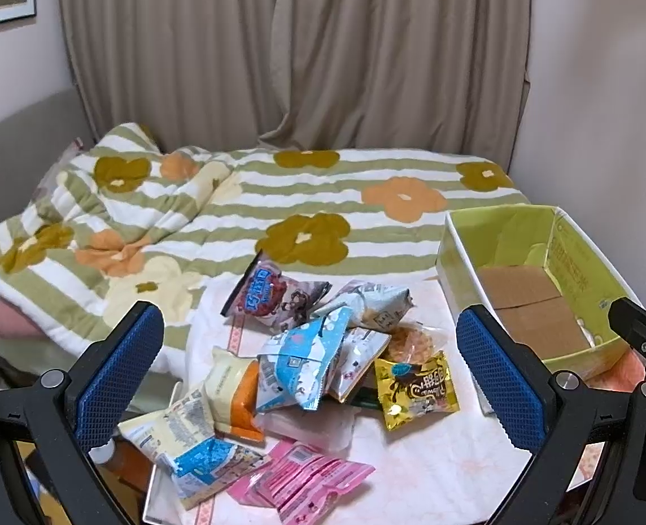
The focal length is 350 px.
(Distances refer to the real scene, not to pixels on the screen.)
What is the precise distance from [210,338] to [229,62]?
1283mm

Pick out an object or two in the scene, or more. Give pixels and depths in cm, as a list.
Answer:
- white table (425,471): 34.4 cm
- empty green cardboard box (532,290): 54.6 cm
- yellow packet (417,389): 37.9 cm

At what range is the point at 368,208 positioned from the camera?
43.79 inches

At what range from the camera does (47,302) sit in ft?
2.069

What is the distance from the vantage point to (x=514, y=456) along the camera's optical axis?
13.37 inches

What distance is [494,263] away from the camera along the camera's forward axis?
1.971 feet

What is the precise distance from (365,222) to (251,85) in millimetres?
855

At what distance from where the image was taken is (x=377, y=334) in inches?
16.94

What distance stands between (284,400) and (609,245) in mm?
1134

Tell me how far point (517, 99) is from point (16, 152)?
2.128m

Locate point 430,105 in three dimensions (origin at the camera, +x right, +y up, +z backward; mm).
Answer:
(503, 703, -1429)

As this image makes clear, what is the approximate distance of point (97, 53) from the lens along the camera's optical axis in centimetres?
113.7

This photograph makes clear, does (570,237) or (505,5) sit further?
(505,5)

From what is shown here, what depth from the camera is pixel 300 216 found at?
3.520 ft

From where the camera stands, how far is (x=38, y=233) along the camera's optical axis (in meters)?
0.790

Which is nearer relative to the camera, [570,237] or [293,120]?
[570,237]

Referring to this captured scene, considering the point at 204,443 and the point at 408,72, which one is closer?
the point at 204,443

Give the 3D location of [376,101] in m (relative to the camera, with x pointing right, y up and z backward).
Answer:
(0.240, 0.698, -1.397)
